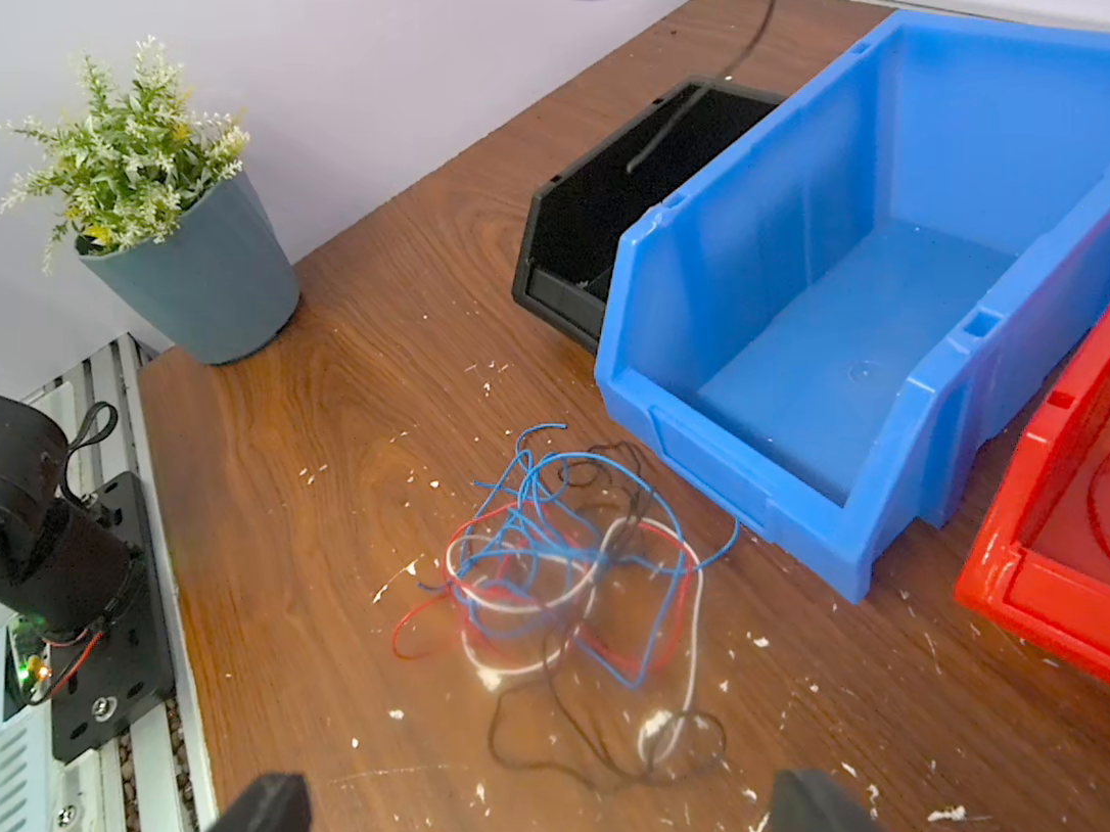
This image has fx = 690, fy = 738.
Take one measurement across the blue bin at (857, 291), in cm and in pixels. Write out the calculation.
Physical size ≈ 25.5 cm
Opposite edges: (701, 490), (1045, 28)
Size in pixels = √((1045 - 701)² + (490 - 28)²) = 576 px
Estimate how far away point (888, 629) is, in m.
0.290
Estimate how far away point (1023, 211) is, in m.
0.356
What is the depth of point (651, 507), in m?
0.366
